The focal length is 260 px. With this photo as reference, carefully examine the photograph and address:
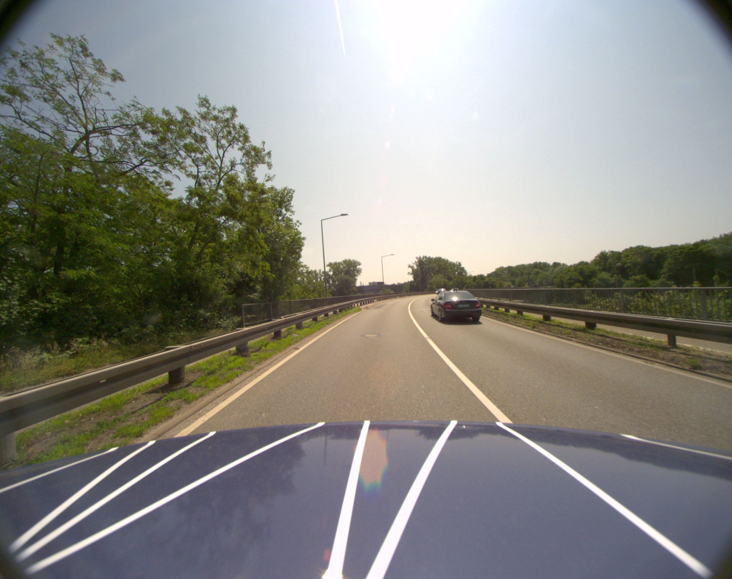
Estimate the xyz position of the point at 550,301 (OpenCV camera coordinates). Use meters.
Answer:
(9.68, 0.47, 13.57)

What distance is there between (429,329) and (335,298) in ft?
53.5

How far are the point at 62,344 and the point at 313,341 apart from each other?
6040 mm

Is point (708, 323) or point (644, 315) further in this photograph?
point (644, 315)

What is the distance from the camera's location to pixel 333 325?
12196 mm

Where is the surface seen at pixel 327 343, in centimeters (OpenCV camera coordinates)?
(-132, 165, 840)

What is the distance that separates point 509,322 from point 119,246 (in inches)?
557

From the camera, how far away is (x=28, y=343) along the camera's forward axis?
18.5 ft

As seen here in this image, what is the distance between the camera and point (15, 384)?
14.8ft

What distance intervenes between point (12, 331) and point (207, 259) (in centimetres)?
569

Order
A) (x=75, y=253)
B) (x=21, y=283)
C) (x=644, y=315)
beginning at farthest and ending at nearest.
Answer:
(x=644, y=315) → (x=75, y=253) → (x=21, y=283)

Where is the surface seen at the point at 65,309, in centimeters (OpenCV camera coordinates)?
(-696, 40, 593)

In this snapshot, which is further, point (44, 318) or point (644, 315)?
point (644, 315)

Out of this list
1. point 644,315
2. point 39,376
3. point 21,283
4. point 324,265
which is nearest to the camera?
point 39,376

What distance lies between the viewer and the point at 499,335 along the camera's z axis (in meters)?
8.97

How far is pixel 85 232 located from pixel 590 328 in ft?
43.1

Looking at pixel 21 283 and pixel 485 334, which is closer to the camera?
pixel 21 283

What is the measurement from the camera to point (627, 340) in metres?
6.63

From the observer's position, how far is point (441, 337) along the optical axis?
8.90 metres

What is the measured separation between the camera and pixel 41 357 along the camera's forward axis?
5.81 metres

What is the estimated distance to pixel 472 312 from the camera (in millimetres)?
9775

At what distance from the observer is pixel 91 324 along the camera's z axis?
21.5 feet

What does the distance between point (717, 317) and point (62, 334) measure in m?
17.4
